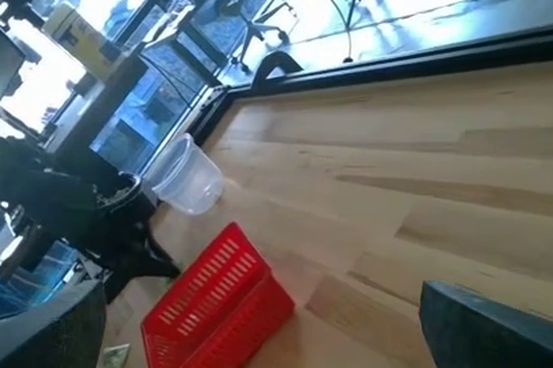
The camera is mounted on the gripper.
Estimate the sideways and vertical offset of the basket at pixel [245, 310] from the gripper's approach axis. right: 4 millimetres; down: 140 millimetres
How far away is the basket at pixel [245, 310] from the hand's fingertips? ~261 millimetres
